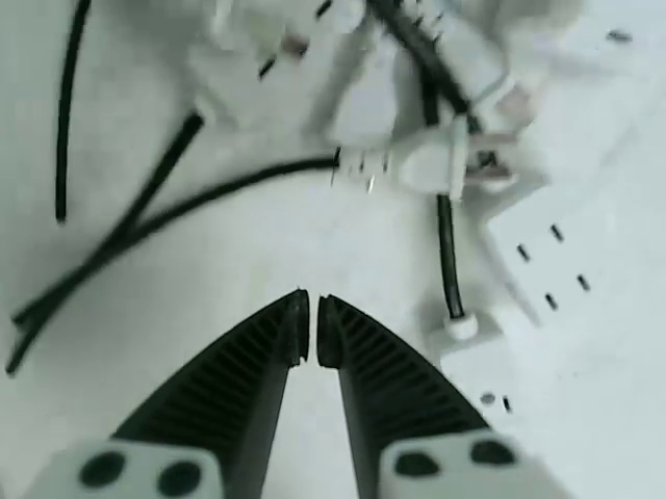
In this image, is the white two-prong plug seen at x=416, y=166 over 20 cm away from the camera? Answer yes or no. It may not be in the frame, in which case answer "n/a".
no
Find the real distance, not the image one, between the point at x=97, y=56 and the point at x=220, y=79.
roughly 5.1 cm
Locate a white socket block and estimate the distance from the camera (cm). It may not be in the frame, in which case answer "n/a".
x=546, y=265, 16.2 cm
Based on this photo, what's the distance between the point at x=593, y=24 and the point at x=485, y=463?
12.4 cm or so.
